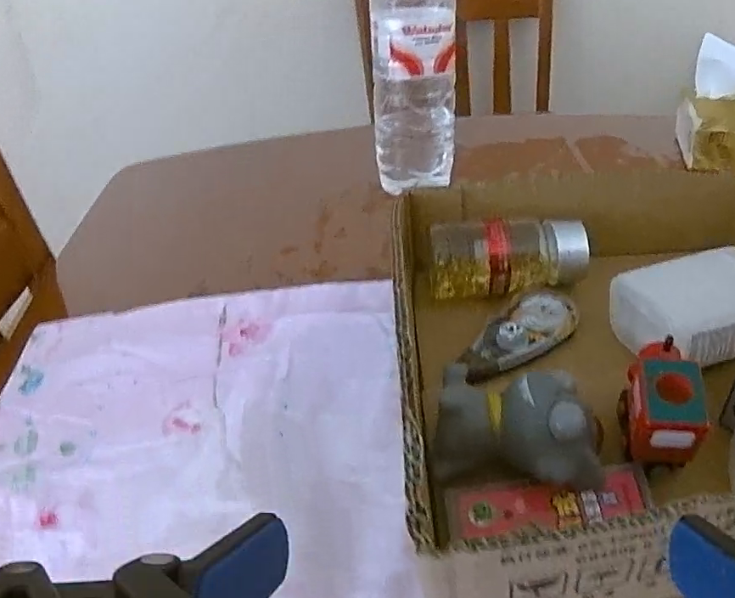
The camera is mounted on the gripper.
Camera-to-spot at pixel (713, 595) range? No need to be exact.
10 cm
Camera-to-spot at pixel (110, 338) range? No need to be exact.
41 cm
Camera-to-spot at pixel (237, 19) range? No need to be exact.
119 cm
Camera-to-spot at pixel (621, 87) range? No need to be exact.
127 cm
Camera-to-spot at pixel (130, 519) range? No need to be exact.
29 cm
Camera-to-spot at pixel (354, 222) range? No need to be exact.
50 cm
depth from camera for the spot at pixel (464, 329)
No need to be exact.
36 cm
What is the Euclidean distance between the spot at pixel (237, 19) and the spot at pixel (354, 222)? No need to be exact.
90 cm
